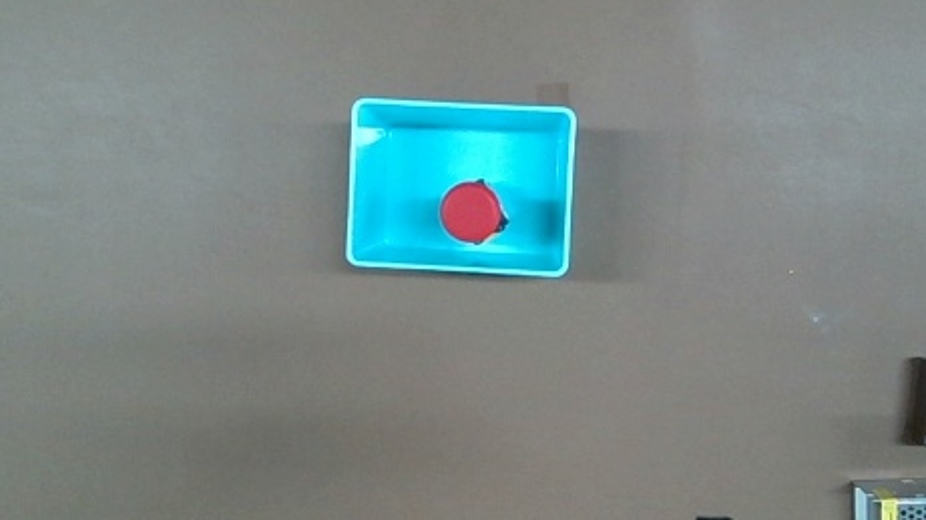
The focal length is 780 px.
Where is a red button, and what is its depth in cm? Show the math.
Pixel: (475, 217)
Edge pixels: (457, 185), (484, 239)
Apparent size = sqrt((484 - 457)^2 + (239 - 185)^2) = 60 px
Physical size ≈ 3.8 cm
Depth = focal length * physical size / apparent size = 780 * 3.8 / 60 = 49.4 cm
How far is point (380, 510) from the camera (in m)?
0.591
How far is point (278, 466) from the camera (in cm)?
59.2
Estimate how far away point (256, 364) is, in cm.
58.7
